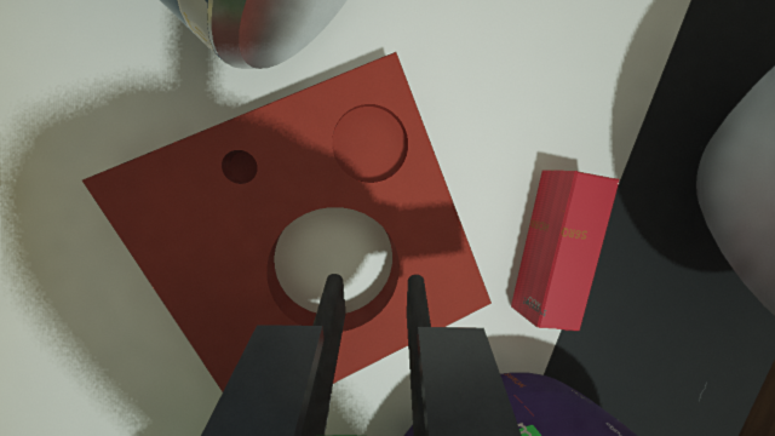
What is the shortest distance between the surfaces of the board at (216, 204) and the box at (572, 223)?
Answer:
2 cm
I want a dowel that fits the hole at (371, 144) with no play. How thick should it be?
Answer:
3 cm
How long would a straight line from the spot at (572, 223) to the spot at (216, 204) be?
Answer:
14 cm
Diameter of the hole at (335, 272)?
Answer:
5 cm
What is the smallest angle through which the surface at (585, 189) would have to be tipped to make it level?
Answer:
0 degrees
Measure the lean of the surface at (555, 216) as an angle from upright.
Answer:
0 degrees
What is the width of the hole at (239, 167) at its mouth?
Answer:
1 cm
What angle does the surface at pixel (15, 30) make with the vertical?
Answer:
90 degrees
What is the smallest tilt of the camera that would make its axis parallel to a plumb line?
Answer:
14 degrees
